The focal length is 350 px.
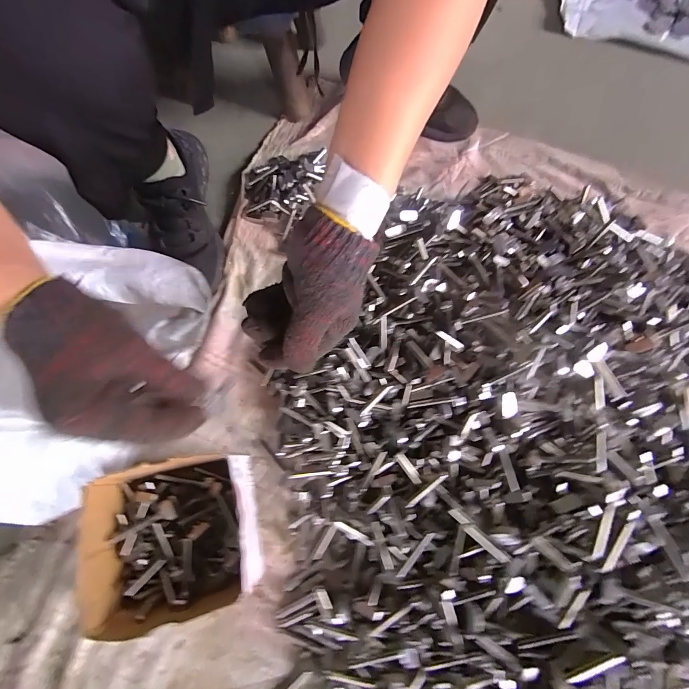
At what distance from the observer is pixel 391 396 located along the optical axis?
0.407 m

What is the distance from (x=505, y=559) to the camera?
13.23 inches

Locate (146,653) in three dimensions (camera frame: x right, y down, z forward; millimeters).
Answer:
(-207, 323, 364)

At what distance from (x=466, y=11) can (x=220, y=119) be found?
1.526 ft

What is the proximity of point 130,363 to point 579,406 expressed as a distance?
1.391 ft

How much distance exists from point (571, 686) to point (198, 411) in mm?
389

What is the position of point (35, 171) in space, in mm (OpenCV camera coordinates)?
(-373, -209, 421)

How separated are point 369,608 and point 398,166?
41.1cm

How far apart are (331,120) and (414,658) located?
736mm

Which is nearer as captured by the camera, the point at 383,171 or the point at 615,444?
the point at 383,171

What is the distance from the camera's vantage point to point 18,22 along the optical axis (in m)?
0.177

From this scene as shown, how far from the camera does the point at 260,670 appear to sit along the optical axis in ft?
1.179

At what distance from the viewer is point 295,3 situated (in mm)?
385

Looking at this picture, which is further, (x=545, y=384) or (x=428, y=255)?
(x=428, y=255)

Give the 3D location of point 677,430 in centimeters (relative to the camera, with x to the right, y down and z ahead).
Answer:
(35.2, 9.1, 36.9)

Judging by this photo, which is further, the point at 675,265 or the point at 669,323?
the point at 675,265

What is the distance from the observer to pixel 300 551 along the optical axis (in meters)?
0.393

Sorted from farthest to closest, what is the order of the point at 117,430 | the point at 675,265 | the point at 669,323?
the point at 675,265, the point at 669,323, the point at 117,430

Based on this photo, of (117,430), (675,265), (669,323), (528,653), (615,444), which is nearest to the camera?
(117,430)

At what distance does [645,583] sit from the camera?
31.7 centimetres

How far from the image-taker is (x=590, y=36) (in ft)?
2.286

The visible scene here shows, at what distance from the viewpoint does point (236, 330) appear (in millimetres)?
483

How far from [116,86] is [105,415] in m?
0.224
